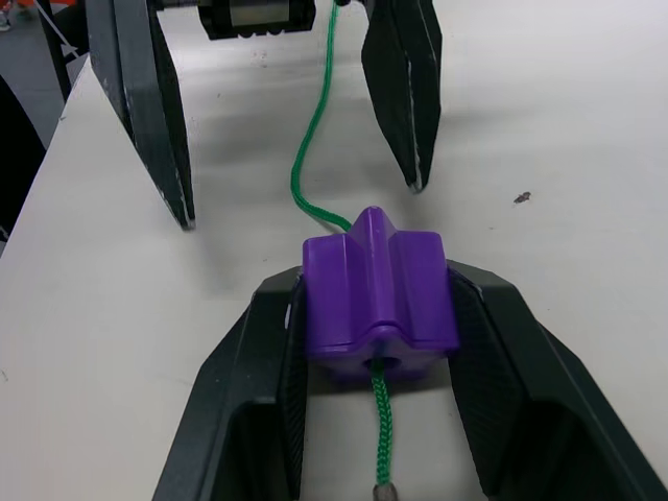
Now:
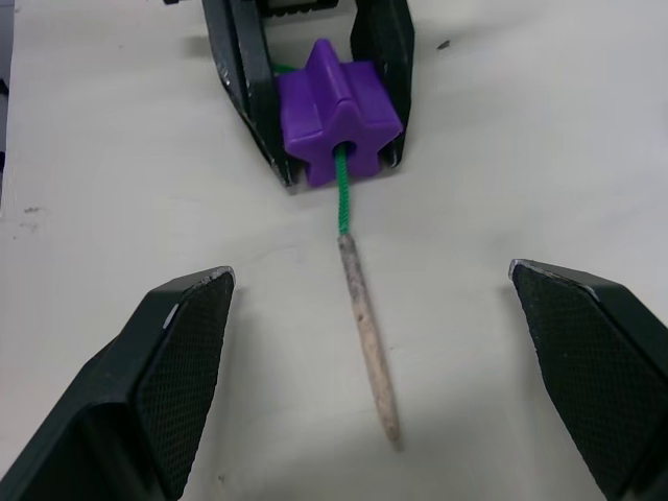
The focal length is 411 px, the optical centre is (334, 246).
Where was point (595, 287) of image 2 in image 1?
on the gripper
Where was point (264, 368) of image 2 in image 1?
out of view
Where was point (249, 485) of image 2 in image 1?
out of view
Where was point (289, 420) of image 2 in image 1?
out of view
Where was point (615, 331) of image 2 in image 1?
on the gripper
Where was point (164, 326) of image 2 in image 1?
on the gripper
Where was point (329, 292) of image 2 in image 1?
out of view
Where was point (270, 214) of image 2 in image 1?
hidden
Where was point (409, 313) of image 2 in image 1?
out of view
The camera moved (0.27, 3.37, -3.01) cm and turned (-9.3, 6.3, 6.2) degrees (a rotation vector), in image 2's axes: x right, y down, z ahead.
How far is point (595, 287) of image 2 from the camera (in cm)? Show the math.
Same point in image 1: it moves with the camera, so can't triangulate
Estimated depth: about 7.2 cm
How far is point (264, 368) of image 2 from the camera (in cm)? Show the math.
Same point in image 1: out of view, so can't triangulate
Estimated depth: about 9.9 cm
